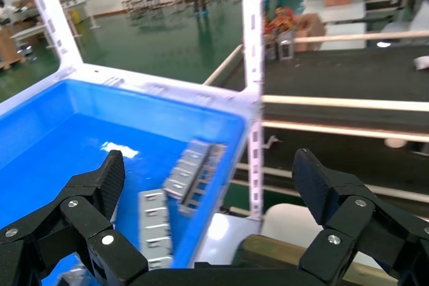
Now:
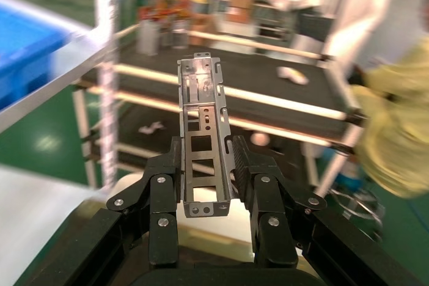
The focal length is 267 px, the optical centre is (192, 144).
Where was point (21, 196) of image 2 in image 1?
hidden
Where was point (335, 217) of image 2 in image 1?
on the gripper
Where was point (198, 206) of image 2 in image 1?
moved
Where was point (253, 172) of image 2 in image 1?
on the gripper
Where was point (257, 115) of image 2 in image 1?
[396, 122]
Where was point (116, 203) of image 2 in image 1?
on the gripper
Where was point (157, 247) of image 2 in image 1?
on the gripper
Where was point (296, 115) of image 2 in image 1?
out of view
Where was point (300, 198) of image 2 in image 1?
on the gripper
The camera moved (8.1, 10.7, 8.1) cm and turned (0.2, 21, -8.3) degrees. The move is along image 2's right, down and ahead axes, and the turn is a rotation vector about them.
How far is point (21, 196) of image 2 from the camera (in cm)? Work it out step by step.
Same point in image 1: hidden, so can't triangulate
Depth by eye ≈ 55.8 cm
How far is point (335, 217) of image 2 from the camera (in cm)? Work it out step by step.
Same point in image 1: it moves with the camera, so can't triangulate
Depth by eye ≈ 9.7 cm
